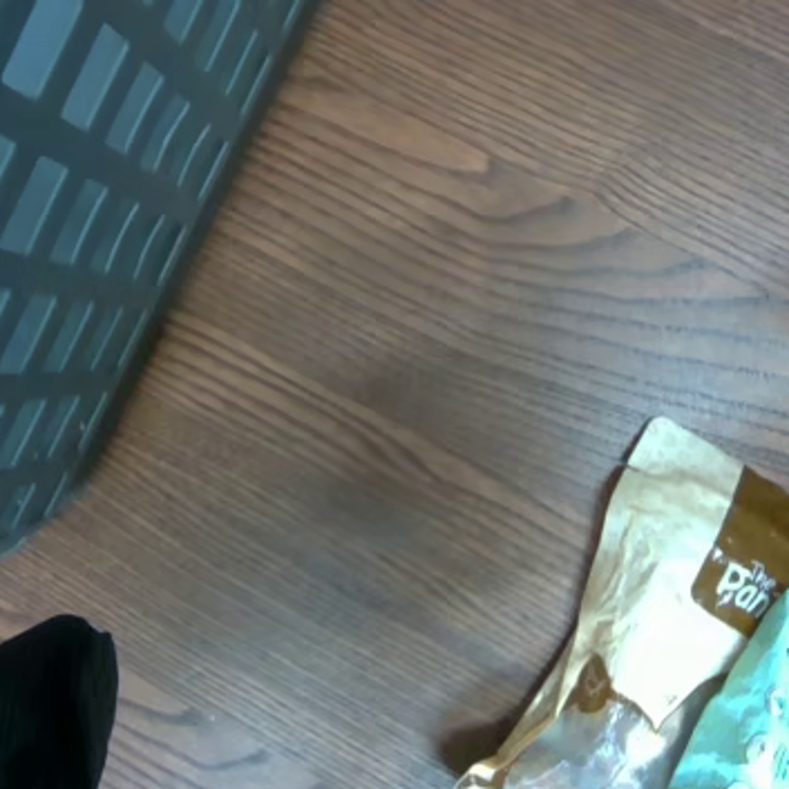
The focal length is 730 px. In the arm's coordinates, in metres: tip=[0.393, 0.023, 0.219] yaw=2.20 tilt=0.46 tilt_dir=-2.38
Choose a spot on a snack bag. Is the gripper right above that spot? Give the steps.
Snack bag: at (711, 539)
Where the gripper would land: (482, 482)
Error right in the image ~ 0.092 m
Error up in the image ~ -0.018 m
Image right, in the arm's axes = (cos(yaw), sin(yaw)) = (cos(2.20), sin(2.20)) = (-0.589, 0.808)
Image up, in the arm's axes = (-sin(yaw), cos(yaw)) = (-0.808, -0.589)
Move = error right * image right + error up * image up = 0.092 * (-0.589, 0.808) + (-0.018) * (-0.808, -0.589) = (-0.040, 0.085) m
Target = tip + move = (0.393, 0.023) + (-0.040, 0.085) = (0.353, 0.108) m
Length of the move = sqrt((-0.040)**2 + 0.085**2) = 0.094 m
Lined up (within 0.02 m)? 0.094 >= 0.02, so no
